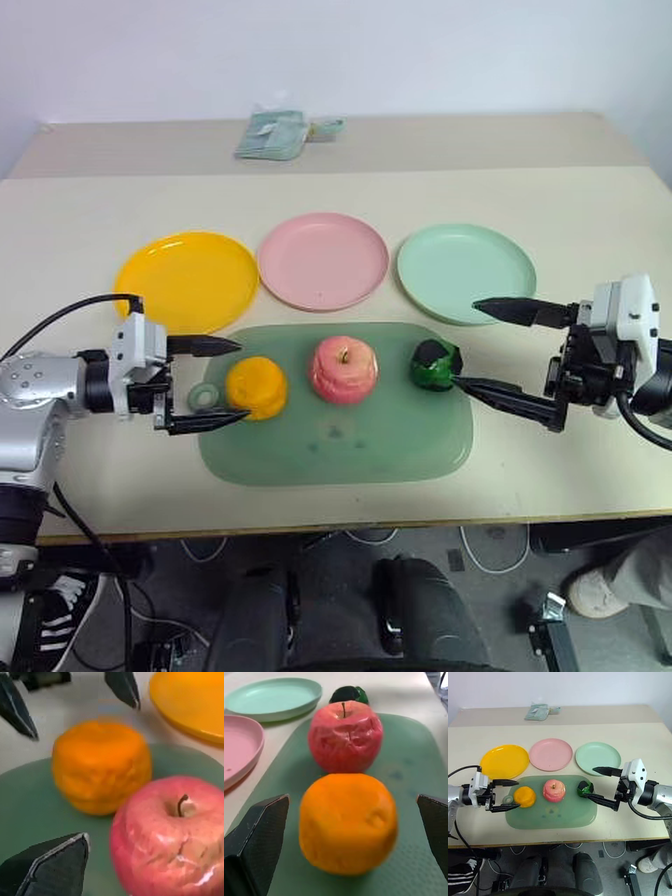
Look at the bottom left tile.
Point (217, 737) or point (35, 878), farther from camera? point (217, 737)
how far apart point (181, 805) and point (217, 737)
Answer in cm. Leave out the unit. 17.1
For point (13, 783) and point (219, 679), whose distance to the camera is larger? point (219, 679)
Can you tell me which is farther away, point (192, 891) or point (49, 830)? point (49, 830)
What is the distance between the camera and point (181, 805)? Answer in cm. Leave out the unit. 23.3
I want to know how far point (219, 679) is from point (192, 891). Answer in cm. Leave out the unit. 35.5
